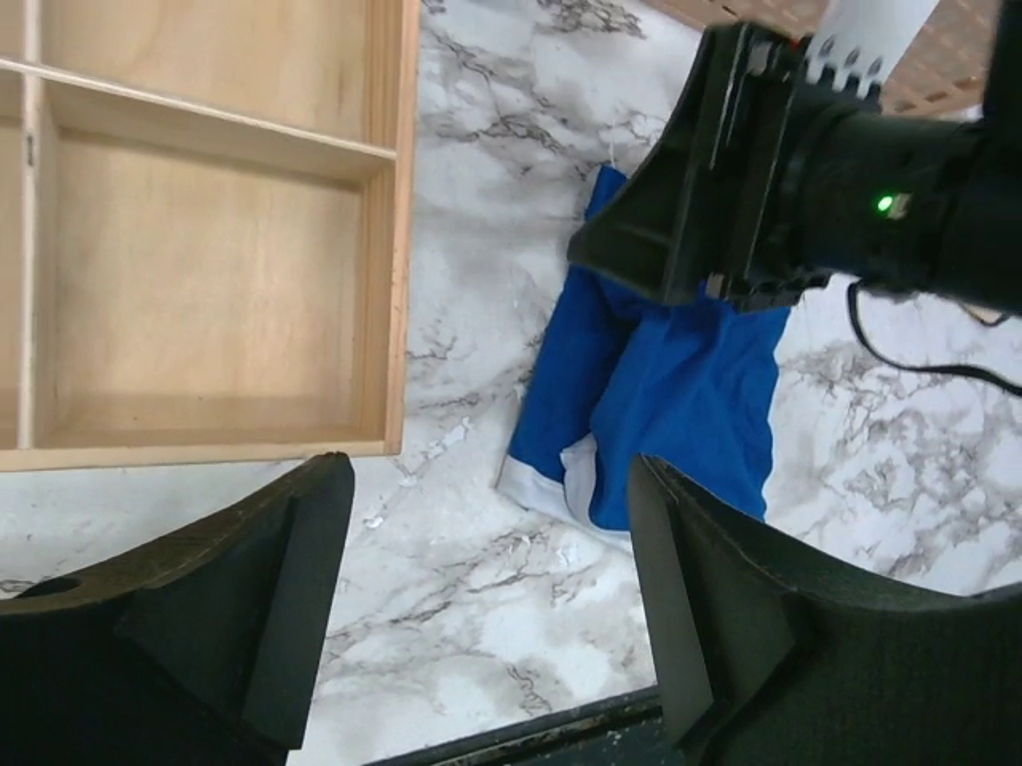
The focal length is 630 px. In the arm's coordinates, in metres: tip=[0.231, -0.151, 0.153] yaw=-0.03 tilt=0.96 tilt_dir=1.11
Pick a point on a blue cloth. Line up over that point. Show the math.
Blue cloth: pixel (673, 383)
Where the gripper would land: (358, 433)
Gap right in the picture ~ 0.174 m
Gap up in the picture ~ 0.017 m
Picture right, in the arm's axes = (cos(yaw), sin(yaw)) = (cos(-0.03), sin(-0.03)) = (1.000, -0.030)
Picture up, in the arm's axes = (-sin(yaw), cos(yaw)) = (0.030, 1.000)
Move = gap right * picture right + gap up * picture up = 0.174 * (1.000, -0.030) + 0.017 * (0.030, 1.000) = (0.175, 0.012) m
Target = tip + move = (0.231, -0.151) + (0.175, 0.012) = (0.406, -0.139) m
Distance to move = sqrt(0.175**2 + 0.012**2) = 0.175 m
Lined up before the move (within 0.02 m)? 0.175 >= 0.02, so no
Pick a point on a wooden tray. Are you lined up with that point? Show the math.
Wooden tray: pixel (208, 155)
Where the gripper would land: (358, 433)
Gap right in the picture ~ -0.048 m
Gap up in the picture ~ 0.106 m
Picture right, in the arm's axes = (cos(yaw), sin(yaw)) = (cos(-0.03), sin(-0.03)) = (1.000, -0.030)
Picture up, in the arm's axes = (-sin(yaw), cos(yaw)) = (0.030, 1.000)
Move = gap right * picture right + gap up * picture up = -0.048 * (1.000, -0.030) + 0.106 * (0.030, 1.000) = (-0.045, 0.107) m
Target = tip + move = (0.231, -0.151) + (-0.045, 0.107) = (0.186, -0.044) m
Distance to move = sqrt((-0.045)**2 + 0.107**2) = 0.116 m
Lined up (within 0.02 m)? 0.116 >= 0.02, so no
